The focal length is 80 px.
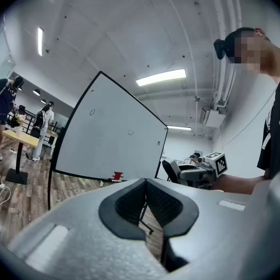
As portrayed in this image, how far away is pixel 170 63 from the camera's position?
1.85 metres

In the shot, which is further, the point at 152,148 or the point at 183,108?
the point at 183,108

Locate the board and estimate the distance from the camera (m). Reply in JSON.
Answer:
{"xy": [109, 136], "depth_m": 0.795}

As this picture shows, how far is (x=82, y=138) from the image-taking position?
0.63 metres

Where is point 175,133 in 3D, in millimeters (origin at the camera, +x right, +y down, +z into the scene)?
(2235, -400, 4944)

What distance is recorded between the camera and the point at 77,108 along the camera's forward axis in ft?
1.89

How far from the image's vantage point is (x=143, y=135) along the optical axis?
1096mm

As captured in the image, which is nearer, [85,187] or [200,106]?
[85,187]

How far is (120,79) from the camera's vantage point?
3116mm

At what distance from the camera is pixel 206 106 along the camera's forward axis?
220.7 centimetres

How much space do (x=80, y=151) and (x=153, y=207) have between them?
754 mm

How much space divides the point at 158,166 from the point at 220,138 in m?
3.30

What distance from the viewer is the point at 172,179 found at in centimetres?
23.8

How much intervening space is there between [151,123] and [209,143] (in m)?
4.78

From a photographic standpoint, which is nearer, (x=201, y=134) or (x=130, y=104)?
(x=130, y=104)

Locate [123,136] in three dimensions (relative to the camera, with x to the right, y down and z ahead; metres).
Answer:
(-0.177, -0.039, 0.899)

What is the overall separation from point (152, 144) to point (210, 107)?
2.66 metres

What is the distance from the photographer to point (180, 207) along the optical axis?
0.05 meters
